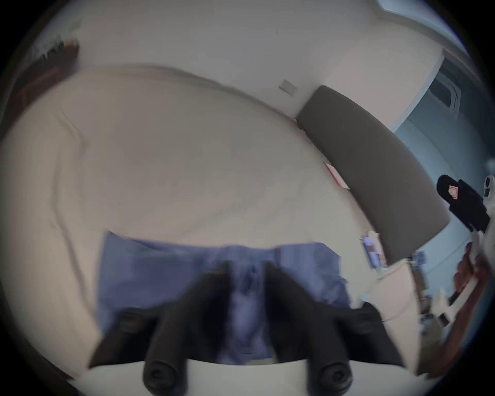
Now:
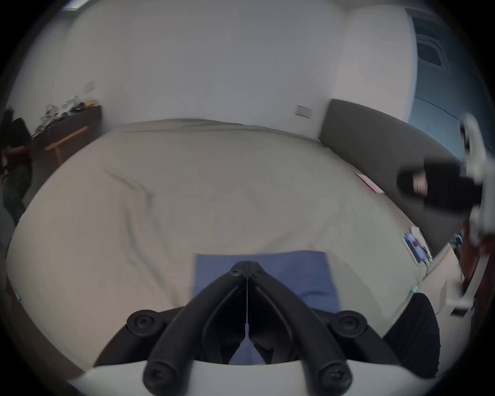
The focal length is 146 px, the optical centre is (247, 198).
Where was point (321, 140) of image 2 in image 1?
[298, 120]
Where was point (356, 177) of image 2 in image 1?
[324, 167]
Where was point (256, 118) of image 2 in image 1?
[235, 81]
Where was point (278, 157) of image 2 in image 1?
[244, 123]
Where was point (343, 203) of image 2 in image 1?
[302, 188]
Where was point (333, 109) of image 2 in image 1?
[320, 95]
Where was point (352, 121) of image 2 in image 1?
[336, 112]
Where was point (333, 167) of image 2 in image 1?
[302, 150]
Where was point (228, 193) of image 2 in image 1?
[168, 149]
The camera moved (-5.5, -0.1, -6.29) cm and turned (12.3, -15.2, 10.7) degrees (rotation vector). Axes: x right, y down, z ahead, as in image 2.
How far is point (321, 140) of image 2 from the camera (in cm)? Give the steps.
Same point in image 1: (298, 120)
Lens distortion: too large to triangulate
Depth by eye ≈ 132.0 cm
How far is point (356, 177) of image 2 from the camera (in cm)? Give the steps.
Same point in image 1: (324, 167)
Lens distortion: too large to triangulate
Depth by eye ≈ 77.3 cm
